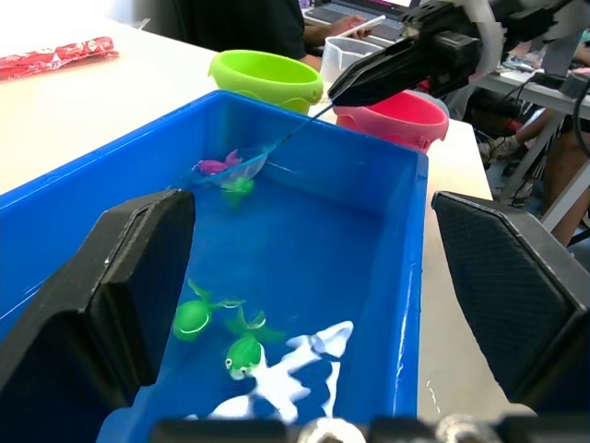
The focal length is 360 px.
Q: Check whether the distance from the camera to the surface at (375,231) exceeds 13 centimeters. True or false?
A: True.
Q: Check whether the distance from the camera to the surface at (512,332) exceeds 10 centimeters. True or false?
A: False.
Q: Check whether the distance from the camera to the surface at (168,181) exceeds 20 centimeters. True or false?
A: True.
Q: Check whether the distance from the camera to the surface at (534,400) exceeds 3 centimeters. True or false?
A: True.
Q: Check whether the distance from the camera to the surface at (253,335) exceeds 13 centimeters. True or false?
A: True.
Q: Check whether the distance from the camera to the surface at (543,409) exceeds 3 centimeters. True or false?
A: True.
